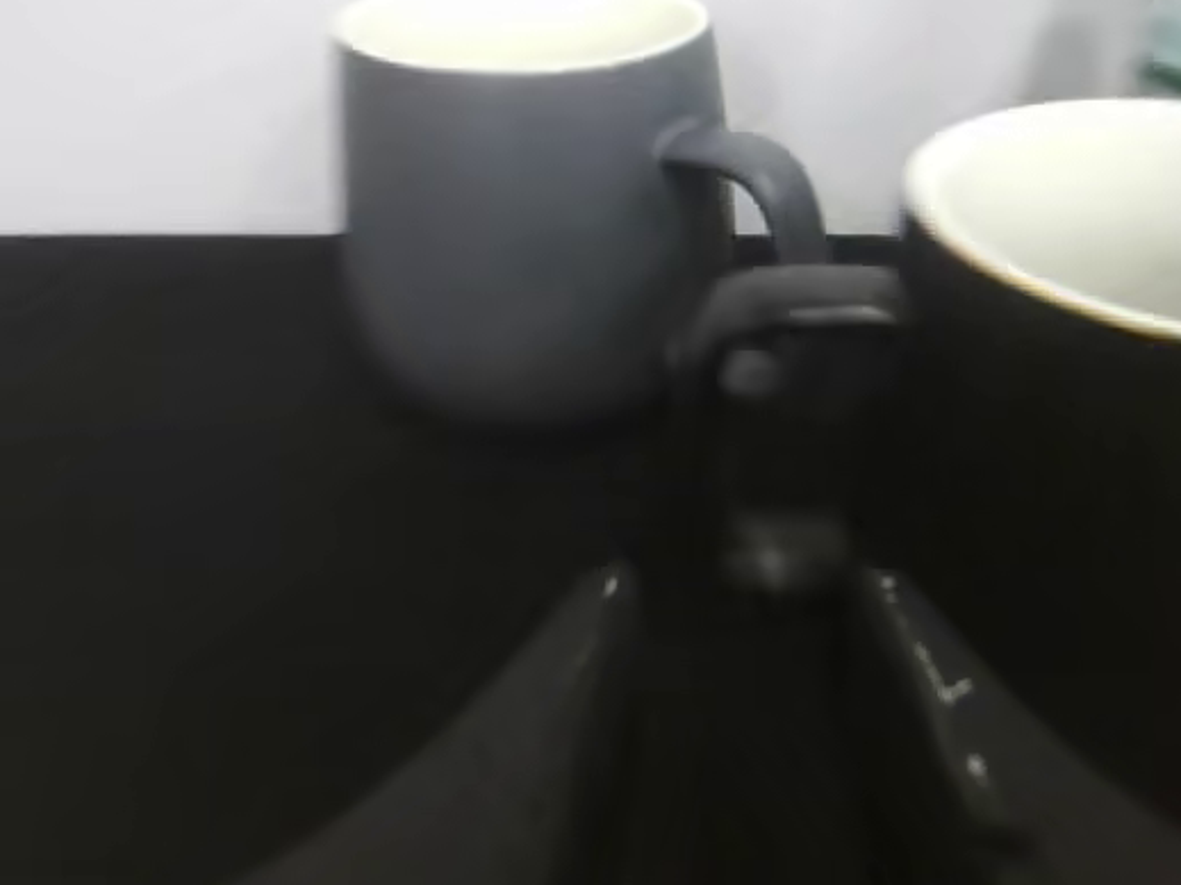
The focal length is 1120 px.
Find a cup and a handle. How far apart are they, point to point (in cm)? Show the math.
Cup: pixel (542, 158), depth ≈ 21.3 cm
Handle: pixel (749, 160), depth ≈ 21.2 cm
Offset in the image plane ≈ 3.9 cm
Depth offset = 21.3 - 21.2 = 0.1 cm
Distance = √(offset in the image plane² + depth offset²) = √(3.9² + 0.1²) = 3.9 cm
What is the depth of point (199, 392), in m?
0.268
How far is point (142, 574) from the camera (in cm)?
21.5
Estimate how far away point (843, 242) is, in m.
0.338
